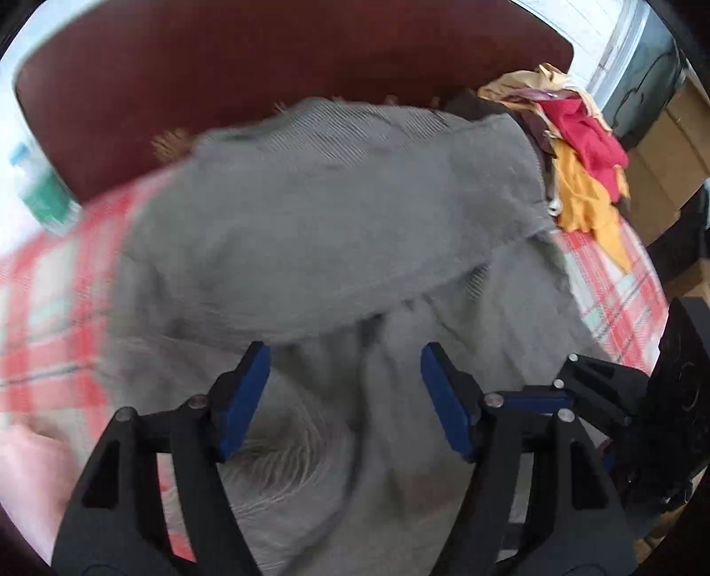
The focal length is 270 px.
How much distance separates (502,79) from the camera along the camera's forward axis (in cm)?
27.1

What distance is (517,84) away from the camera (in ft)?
0.831

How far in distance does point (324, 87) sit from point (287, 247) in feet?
0.662

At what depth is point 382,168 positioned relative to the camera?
9.49 inches

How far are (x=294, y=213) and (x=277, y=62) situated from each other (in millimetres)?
174

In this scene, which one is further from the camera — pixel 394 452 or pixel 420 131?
pixel 420 131

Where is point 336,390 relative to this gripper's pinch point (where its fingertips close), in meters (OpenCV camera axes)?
(-0.009, 0.039, 0.053)

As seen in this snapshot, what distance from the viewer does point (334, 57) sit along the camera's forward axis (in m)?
0.218

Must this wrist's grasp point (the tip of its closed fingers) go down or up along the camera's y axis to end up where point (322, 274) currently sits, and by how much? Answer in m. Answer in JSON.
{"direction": "up", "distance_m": 0.044}

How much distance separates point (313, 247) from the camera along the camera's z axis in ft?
0.698

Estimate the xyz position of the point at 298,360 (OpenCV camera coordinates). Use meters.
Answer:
(-0.036, 0.053, 0.188)

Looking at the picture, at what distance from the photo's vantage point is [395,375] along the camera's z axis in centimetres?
18.6

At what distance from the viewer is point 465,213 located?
0.231 metres

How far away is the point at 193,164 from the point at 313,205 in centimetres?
13.0

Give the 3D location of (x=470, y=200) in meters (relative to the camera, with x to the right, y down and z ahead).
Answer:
(0.116, -0.082, 0.233)

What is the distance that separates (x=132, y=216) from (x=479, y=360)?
374 millimetres

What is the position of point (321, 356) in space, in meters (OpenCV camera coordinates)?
(-0.020, 0.050, 0.190)

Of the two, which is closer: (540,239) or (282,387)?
(282,387)

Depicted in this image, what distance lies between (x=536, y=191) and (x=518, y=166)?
3.4 centimetres

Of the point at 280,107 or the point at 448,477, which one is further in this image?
the point at 280,107

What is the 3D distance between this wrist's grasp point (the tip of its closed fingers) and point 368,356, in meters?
0.065

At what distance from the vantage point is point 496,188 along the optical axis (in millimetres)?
232

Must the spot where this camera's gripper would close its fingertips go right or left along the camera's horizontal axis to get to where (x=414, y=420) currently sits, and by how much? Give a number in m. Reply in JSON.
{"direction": "right", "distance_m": 0.047}

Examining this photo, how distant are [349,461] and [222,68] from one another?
1.195 feet

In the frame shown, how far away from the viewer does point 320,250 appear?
21.3 centimetres
